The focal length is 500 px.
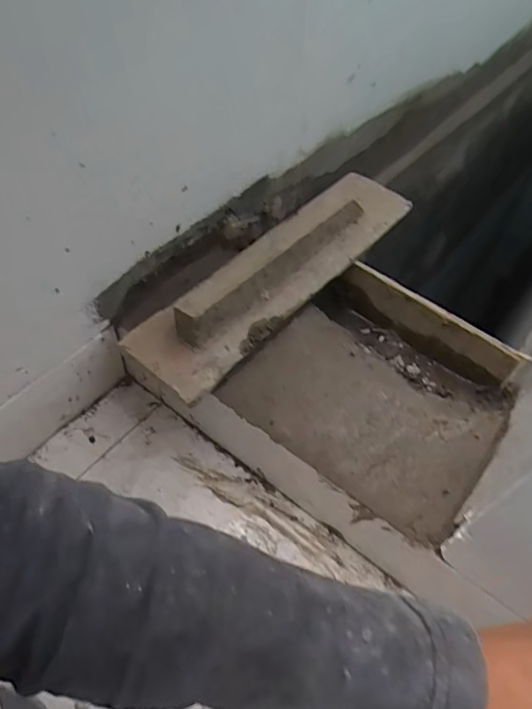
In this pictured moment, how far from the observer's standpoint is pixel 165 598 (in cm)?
21.1

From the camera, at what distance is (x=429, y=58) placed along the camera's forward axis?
2.839ft

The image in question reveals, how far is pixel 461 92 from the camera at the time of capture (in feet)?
3.550

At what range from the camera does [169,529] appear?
23.4cm

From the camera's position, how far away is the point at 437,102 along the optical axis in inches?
39.48

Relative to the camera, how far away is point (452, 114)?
109.5 centimetres

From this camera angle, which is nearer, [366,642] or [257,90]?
[366,642]

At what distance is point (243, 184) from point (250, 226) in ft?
0.280

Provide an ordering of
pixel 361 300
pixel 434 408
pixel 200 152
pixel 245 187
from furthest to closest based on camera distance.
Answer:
1. pixel 361 300
2. pixel 245 187
3. pixel 434 408
4. pixel 200 152

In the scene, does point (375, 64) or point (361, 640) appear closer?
point (361, 640)

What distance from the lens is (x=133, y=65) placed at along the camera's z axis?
26.5 centimetres

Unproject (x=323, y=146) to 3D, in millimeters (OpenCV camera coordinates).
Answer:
(83, -300, 728)

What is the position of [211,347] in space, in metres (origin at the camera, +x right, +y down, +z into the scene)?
(-0.056, -0.007, 0.522)

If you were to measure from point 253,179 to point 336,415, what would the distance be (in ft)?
1.028

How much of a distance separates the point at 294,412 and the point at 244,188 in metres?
0.292

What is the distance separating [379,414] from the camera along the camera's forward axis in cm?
51.3

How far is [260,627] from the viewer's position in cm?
20.7

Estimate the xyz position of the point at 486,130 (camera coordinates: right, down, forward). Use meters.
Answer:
(0.585, -0.594, 1.339)

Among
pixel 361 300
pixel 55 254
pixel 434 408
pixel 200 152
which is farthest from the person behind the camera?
pixel 361 300

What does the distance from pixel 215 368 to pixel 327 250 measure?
0.233m

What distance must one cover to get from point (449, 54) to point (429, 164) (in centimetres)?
23.9

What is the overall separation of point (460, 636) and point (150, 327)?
0.407 m

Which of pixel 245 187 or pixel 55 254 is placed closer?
pixel 55 254
